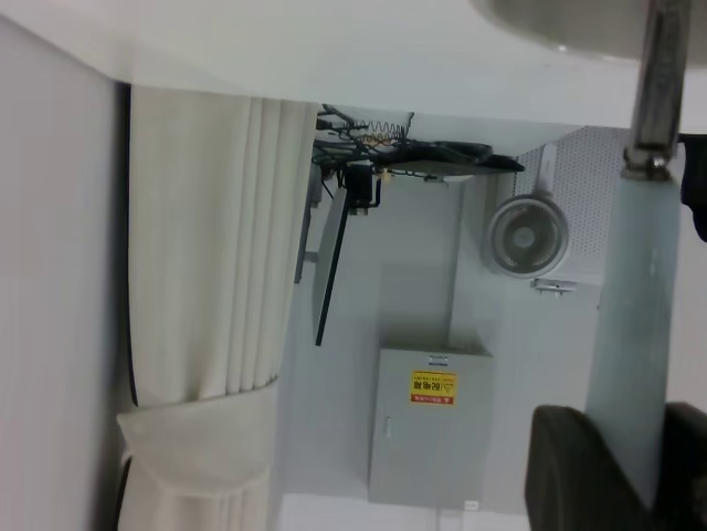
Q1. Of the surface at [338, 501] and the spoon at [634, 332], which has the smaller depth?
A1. the spoon at [634, 332]

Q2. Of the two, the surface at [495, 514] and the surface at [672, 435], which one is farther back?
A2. the surface at [495, 514]

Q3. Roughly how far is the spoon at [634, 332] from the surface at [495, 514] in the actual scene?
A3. 12 feet

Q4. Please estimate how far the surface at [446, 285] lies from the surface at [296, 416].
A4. 3 feet

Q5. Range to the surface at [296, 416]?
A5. 12 feet

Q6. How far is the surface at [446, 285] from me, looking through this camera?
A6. 11 feet

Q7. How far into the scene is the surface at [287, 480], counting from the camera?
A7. 12 feet

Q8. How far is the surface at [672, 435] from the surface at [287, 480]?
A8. 12 feet

